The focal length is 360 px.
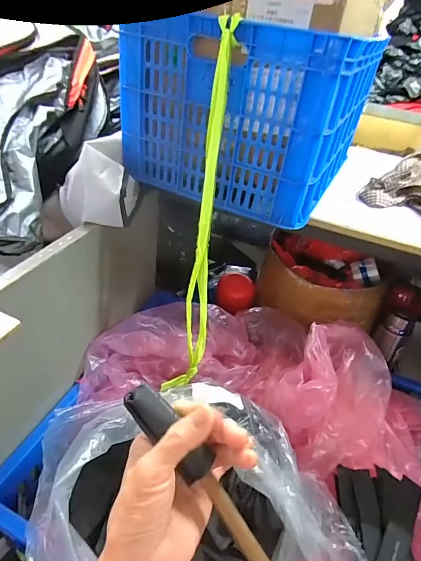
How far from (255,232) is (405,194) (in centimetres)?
67.1

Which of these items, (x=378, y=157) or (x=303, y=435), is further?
(x=378, y=157)

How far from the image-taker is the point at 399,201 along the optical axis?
0.83 m

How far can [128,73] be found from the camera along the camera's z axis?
2.150 feet

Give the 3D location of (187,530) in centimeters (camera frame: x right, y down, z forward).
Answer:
(-1.6, 17.5, 25.5)

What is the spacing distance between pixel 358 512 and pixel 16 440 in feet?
2.04

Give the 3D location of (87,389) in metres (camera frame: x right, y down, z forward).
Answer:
(-0.265, 0.236, 0.784)

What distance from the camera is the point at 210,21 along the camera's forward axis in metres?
0.56

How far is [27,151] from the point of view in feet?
2.22

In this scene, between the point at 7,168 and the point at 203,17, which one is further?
the point at 7,168

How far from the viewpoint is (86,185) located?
653 mm

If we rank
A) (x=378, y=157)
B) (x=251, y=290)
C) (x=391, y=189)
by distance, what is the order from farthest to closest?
1. (x=378, y=157)
2. (x=251, y=290)
3. (x=391, y=189)

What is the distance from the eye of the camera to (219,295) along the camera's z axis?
1.06 meters

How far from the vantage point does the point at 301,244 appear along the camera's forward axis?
102.4cm

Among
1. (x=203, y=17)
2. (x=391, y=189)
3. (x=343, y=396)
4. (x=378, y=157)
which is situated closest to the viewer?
(x=203, y=17)

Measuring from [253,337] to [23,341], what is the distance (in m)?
0.54

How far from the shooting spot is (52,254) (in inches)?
23.50

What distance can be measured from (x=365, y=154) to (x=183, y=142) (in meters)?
0.88

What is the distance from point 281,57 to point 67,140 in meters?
0.44

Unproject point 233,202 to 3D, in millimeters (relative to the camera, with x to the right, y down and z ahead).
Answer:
(44, -151, 707)

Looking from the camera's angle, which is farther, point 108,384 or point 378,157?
point 378,157

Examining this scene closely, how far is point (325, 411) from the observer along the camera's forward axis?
75.1 centimetres

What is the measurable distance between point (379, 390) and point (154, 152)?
2.217ft
